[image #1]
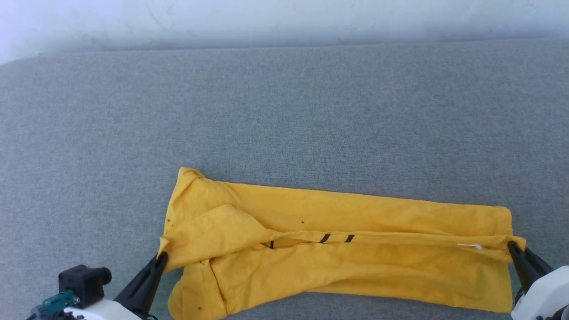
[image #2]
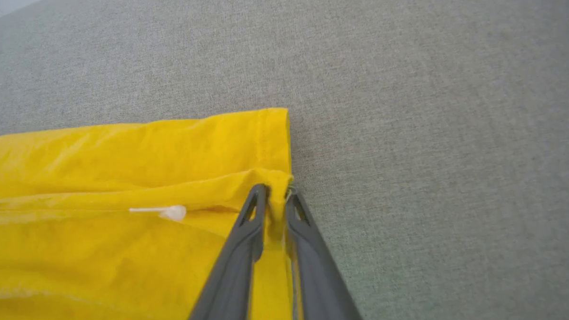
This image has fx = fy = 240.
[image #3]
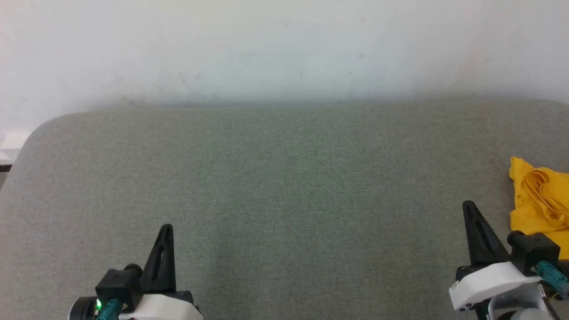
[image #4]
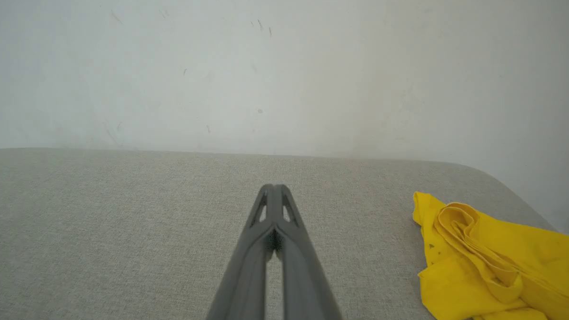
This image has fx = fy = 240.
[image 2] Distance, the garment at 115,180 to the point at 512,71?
Around 25.7 cm, point to point.
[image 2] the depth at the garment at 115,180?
The garment at 115,180 sits about 13.3 cm away.
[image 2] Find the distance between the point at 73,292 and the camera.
Looks like 12.1 cm.
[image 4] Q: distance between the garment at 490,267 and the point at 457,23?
They're about 40.4 cm apart.
